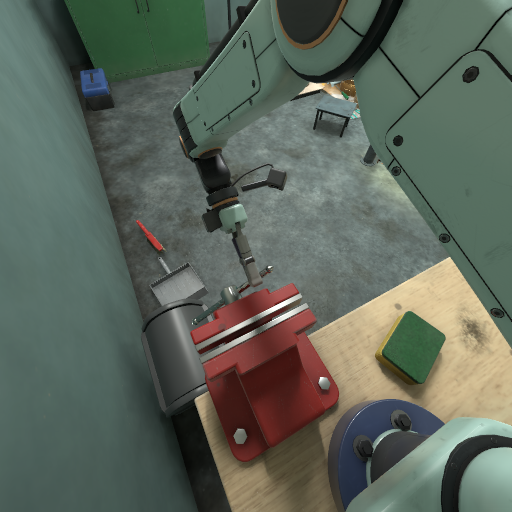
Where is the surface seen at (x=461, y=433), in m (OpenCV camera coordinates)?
(0.165, 0.143, 0.200)

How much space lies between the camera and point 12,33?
118.2 cm

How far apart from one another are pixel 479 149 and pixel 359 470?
35.6 centimetres

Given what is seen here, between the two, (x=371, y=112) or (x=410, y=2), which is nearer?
(x=410, y=2)

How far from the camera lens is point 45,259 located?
2.096 feet

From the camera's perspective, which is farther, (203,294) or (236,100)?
(203,294)

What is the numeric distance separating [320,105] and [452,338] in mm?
2212

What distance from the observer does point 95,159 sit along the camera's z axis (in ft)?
6.35

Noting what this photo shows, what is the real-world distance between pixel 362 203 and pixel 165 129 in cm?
178.0

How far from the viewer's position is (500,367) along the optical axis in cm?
39.7

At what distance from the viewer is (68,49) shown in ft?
8.70

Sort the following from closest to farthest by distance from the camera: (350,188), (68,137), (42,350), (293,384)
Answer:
(293,384)
(42,350)
(68,137)
(350,188)

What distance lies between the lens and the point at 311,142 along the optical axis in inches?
85.24

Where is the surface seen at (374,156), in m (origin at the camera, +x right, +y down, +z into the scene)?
(0.938, -0.787, 1.971)

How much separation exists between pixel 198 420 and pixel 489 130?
1.31 meters

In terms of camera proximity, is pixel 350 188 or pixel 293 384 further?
pixel 350 188

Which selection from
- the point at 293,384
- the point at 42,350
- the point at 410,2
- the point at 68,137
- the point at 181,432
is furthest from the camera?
the point at 68,137

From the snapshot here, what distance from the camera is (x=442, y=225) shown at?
0.10m

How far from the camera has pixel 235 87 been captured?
180mm

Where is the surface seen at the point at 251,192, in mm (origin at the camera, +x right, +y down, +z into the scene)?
(-33, -467, 1830)

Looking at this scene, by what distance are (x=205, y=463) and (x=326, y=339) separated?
3.253 ft

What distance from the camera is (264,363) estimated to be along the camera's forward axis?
0.29 meters

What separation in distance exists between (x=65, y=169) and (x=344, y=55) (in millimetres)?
1371
